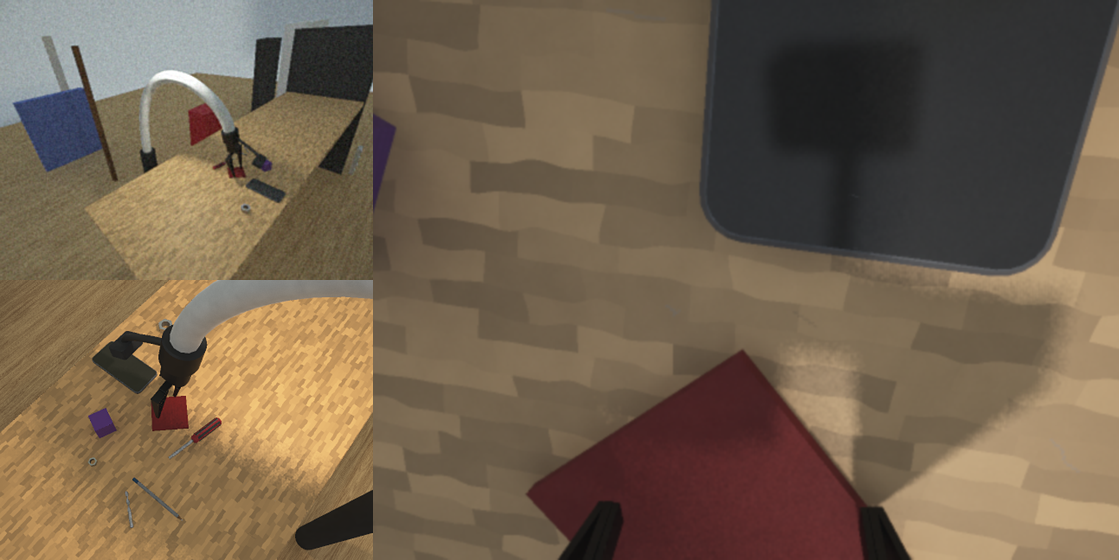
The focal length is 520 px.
How far is it from point [662, 386] over to the tile at [712, 478] in m? A rough figure will do.
=> 0.03 meters
Tell me the distance between the camera and the tile at [712, 478].
a: 0.01 meters
b: 0.06 meters
c: 0.03 meters
d: 0.14 meters
=> d
distance from camera to point [863, 327]?
a: 0.12 meters
b: 1.06 meters
c: 0.51 meters
d: 0.25 meters
=> a
How far does point [662, 386] lie from the point of view of this shot?
a: 0.32 meters
b: 0.14 meters
c: 0.21 meters
=> b
